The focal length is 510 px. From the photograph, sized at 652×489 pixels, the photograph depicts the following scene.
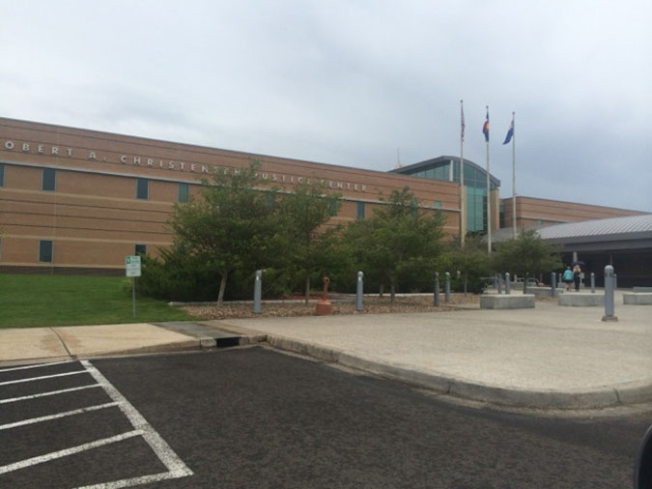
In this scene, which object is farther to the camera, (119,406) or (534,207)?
(534,207)

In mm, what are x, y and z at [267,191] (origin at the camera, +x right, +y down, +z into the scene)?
(-1913, -1709, 16594)

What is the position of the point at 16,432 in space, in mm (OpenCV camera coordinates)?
(-2731, 1660, 4516)

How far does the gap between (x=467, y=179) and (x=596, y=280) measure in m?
21.5

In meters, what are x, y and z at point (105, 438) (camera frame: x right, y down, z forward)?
(-1.85, 1.63, 4.29)

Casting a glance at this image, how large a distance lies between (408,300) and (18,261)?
27897 millimetres

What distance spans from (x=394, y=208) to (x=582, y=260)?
125ft

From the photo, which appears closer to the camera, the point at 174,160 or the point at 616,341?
the point at 616,341

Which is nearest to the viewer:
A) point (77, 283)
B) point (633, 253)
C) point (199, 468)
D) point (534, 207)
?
point (199, 468)

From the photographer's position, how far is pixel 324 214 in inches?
680

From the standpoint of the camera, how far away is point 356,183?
50.0 meters

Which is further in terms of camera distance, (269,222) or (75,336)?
(269,222)

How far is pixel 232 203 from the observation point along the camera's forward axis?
50.3ft

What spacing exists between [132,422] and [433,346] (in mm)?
5550

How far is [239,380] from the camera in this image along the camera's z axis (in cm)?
675

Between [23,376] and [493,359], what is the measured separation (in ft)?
21.7

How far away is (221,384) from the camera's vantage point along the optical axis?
6.50 metres

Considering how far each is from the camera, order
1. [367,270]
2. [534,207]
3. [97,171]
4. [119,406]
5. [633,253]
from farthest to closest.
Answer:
1. [534,207]
2. [633,253]
3. [97,171]
4. [367,270]
5. [119,406]

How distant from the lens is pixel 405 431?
4.58 metres

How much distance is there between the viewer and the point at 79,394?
5.86 meters

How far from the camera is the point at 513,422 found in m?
4.92

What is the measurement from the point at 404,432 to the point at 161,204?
3854cm

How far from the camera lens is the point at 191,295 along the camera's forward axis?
18.1m
